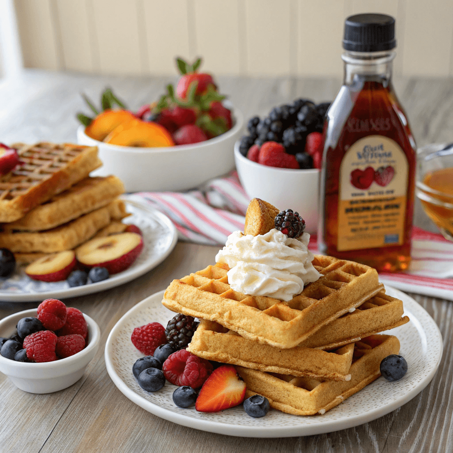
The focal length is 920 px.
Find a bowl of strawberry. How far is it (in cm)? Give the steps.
Pixel: (165, 134)
Endpoints: (78, 143), (241, 122)
Apparent size = sqrt((241 - 78)^2 + (143 - 122)^2) = 164 px
Actual size ≈ 16.7 cm
Distance = focal length * actual size / apparent size = 920 * 16.7 / 164 = 93.7 cm
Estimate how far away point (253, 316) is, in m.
0.58
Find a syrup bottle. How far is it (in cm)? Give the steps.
Pixel: (366, 155)
Endpoints: (366, 264), (369, 14)
Apparent size = sqrt((369 - 366)^2 + (264 - 14)^2) = 250 px
Actual size ≈ 19.5 cm
Distance = focal length * actual size / apparent size = 920 * 19.5 / 250 = 71.8 cm
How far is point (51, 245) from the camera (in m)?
0.76
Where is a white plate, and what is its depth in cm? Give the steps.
Pixel: (277, 420)
Endpoints: (113, 381), (431, 379)
Apparent size = sqrt((431 - 113)^2 + (381 - 379)^2) = 318 px
Actual size ≈ 20.1 cm
Distance = focal length * actual size / apparent size = 920 * 20.1 / 318 = 58.2 cm
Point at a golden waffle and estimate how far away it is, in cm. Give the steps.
Pixel: (274, 311)
Endpoints: (167, 307), (381, 289)
Apparent size = sqrt((381 - 167)^2 + (307 - 289)^2) = 215 px
Actual size ≈ 14.0 cm
Distance = focal length * actual size / apparent size = 920 * 14.0 / 215 = 59.9 cm
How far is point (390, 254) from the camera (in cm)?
74.6
